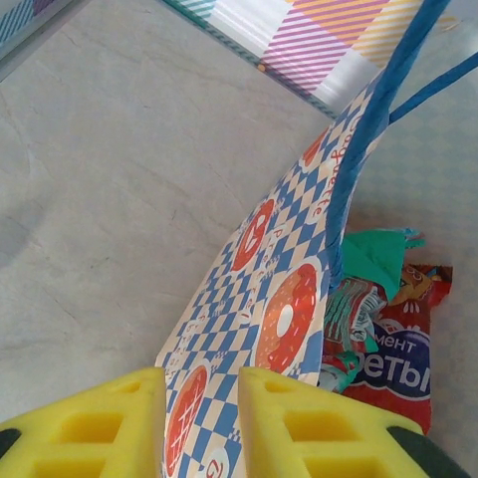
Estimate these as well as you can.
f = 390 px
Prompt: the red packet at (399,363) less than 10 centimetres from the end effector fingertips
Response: no

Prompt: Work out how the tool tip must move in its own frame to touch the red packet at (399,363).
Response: right by 14.2 centimetres; down by 12.8 centimetres; forward by 14.1 centimetres

